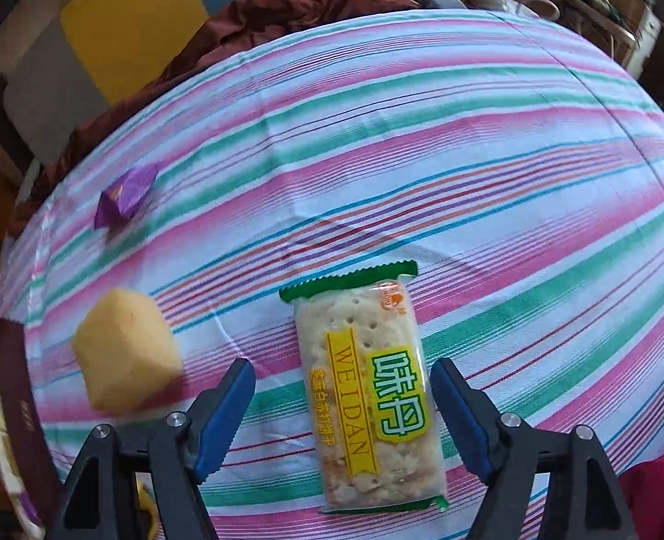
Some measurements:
Query: How much more remote from the camera is the tablecloth @ (439, 146) than the cracker packet @ (369, 391), in millimeters? Just the number.
Result: 52
Query: What's the as-the-crow-flies distance from the tablecloth @ (439, 146) to the surface at (573, 321), in millimeters? Just the number.
Result: 124
Query: The surface at (540, 294) closer than the surface at (208, 320)? Yes or no?
Result: yes
Query: what depth is the surface at (479, 163) at
Report lengths in millimeters. Just the number.
Result: 142
Query: Say which is more distant from the camera: the surface at (191, 79) or the surface at (325, 359).
Result: surface at (191, 79)
Query: Find the distance between the cracker packet @ (369, 391) and the surface at (143, 387). Report lengths in millimeters. Just the number.
Result: 111
Query: what depth is the surface at (143, 387) at
Report lengths in millimeters. Just the number.
Result: 111
